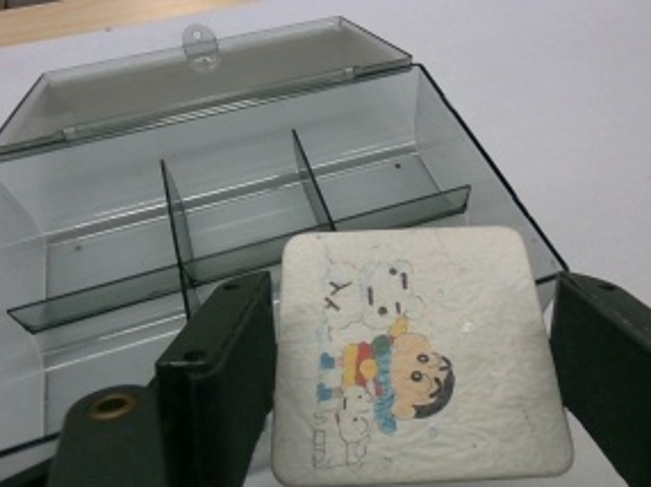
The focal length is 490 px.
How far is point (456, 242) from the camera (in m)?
0.10
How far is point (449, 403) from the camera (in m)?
0.09
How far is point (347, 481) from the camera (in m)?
0.08
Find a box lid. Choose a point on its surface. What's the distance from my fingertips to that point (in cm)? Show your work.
Where the fingertips would meet: pixel (418, 301), depth ≈ 11.2 cm
Box lid: pixel (167, 85), depth ≈ 27.4 cm
Forward = object depth - fingertip depth = 27.4 - 11.2 = 16.2 cm
Right of the fingertips ≈ -12.5 cm
Down from the fingertips ≈ -11.1 cm
Straight-line distance = √(forward² + right² + down²) = √(16.2² + (-12.5)² + (-11.1)²) = 23.3 cm
